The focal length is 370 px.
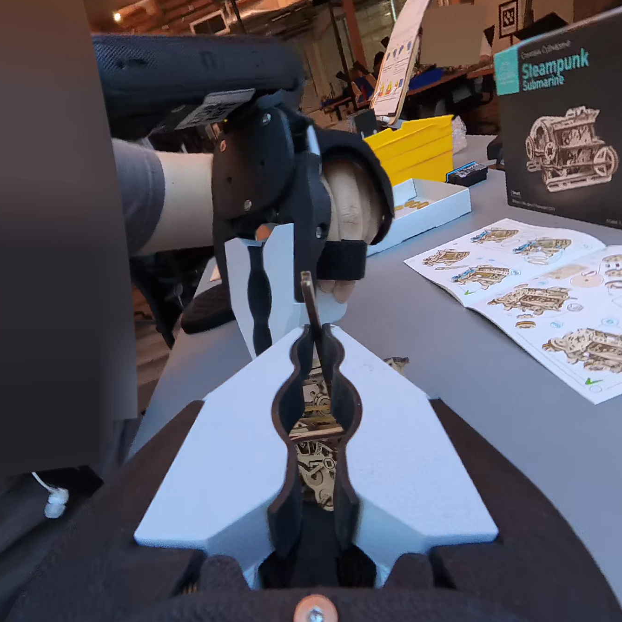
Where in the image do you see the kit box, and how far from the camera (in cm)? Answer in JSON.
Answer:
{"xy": [591, 120], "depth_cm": 36.1}

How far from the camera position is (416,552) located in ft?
0.19

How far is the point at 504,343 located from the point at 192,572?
0.29 meters

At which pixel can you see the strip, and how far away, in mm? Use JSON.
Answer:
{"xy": [310, 299], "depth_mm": 141}

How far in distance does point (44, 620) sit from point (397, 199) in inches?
28.68

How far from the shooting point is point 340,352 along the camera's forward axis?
115 mm

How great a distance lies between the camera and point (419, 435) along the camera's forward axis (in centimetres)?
8.0

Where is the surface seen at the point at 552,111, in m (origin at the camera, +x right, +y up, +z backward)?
(0.244, 0.195, -0.399)

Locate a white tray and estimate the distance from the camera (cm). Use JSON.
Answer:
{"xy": [425, 213], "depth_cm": 53.7}

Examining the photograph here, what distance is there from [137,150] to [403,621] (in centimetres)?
43.6

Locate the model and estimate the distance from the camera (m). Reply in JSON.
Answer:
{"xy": [315, 453], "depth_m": 0.197}

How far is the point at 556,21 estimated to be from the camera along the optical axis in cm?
208.7

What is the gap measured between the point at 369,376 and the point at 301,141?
0.15 metres

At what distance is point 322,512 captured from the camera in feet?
0.63

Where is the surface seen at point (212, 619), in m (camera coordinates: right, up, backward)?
(-0.013, -0.042, -0.045)

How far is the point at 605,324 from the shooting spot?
0.26 meters

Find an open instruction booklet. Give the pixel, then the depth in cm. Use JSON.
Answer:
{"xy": [591, 313], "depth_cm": 27.3}

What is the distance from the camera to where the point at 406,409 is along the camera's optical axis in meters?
0.09

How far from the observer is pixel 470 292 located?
356 mm

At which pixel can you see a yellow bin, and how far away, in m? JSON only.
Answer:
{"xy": [412, 149], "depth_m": 0.685}
